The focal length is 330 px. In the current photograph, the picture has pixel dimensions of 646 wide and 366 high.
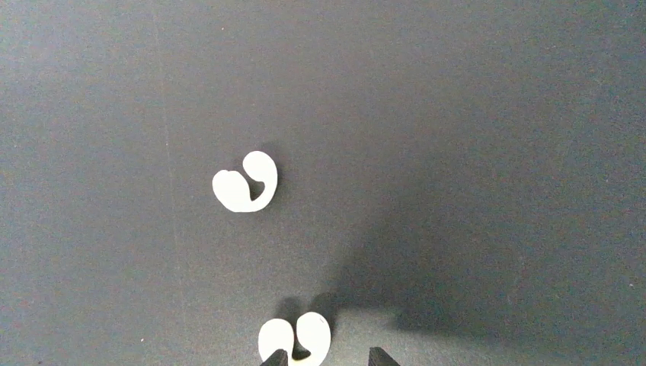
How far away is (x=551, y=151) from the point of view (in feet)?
0.387

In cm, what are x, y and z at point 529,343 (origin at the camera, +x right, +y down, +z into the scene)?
(7.1, 5.4, 11.0)

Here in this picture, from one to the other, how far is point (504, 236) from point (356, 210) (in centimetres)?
5.5

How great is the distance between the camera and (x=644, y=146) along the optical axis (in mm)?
110

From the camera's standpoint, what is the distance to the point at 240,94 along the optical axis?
16.3 centimetres

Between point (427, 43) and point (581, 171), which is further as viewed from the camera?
point (427, 43)

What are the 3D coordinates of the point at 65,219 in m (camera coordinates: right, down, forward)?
(-0.144, 0.020, 0.186)

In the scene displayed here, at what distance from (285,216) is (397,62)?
82mm

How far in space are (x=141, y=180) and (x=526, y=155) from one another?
0.178 meters

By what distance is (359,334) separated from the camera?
0.415 ft

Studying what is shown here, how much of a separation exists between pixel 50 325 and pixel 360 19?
22.4 cm

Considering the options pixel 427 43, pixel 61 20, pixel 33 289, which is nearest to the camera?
pixel 427 43

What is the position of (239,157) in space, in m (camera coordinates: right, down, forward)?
(-0.038, -0.013, 0.157)

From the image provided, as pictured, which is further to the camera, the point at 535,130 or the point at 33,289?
the point at 33,289

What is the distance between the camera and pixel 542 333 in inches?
4.30

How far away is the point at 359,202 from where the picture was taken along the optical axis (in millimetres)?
135

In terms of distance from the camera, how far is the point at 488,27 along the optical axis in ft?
0.434

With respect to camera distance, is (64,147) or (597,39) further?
(64,147)

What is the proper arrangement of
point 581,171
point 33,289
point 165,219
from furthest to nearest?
point 33,289
point 165,219
point 581,171

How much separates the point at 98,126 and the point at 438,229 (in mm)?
192

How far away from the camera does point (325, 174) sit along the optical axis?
0.142m

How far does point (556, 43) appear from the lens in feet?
0.407

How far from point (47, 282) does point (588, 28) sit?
28.2 centimetres
